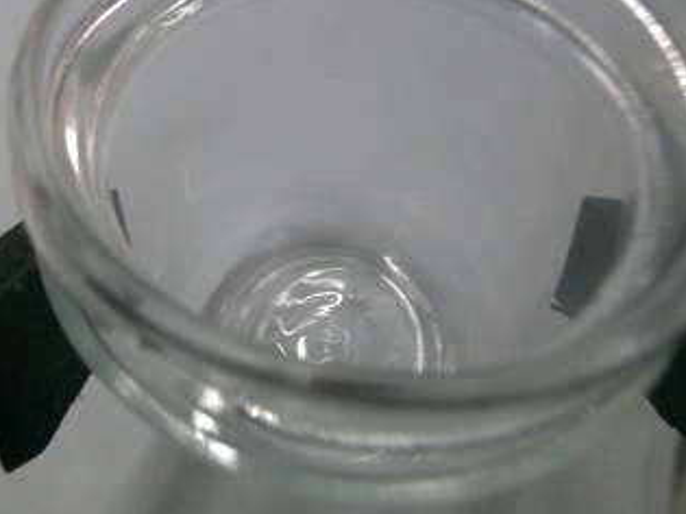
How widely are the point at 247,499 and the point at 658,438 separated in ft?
0.38

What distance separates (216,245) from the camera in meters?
0.15

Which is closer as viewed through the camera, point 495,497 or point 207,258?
point 495,497

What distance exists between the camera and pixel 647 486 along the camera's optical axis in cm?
13.1

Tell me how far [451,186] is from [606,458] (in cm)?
9.8

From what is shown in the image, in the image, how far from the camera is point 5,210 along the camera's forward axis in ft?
0.50

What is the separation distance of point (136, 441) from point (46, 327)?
0.220 ft

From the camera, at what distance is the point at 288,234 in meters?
0.16

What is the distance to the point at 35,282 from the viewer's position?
68 millimetres

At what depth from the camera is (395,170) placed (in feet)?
0.59

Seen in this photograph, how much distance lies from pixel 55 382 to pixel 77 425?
0.208ft

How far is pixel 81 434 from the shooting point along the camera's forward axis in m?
0.12

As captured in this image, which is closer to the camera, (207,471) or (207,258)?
(207,471)

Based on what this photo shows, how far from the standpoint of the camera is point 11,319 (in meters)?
0.06

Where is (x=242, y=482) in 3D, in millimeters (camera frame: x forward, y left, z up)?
(112, 24, -54)

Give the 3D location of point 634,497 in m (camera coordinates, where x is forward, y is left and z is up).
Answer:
(0.130, -0.078, -0.064)

